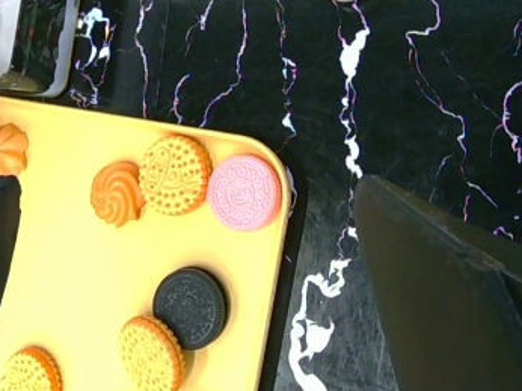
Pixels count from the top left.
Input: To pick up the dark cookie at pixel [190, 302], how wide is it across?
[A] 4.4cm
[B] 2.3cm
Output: A
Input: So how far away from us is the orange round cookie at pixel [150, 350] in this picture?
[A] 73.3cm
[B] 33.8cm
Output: B
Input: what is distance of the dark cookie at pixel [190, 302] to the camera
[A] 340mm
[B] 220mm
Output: A
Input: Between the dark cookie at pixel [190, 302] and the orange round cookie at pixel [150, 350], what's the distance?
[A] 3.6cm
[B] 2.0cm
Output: A
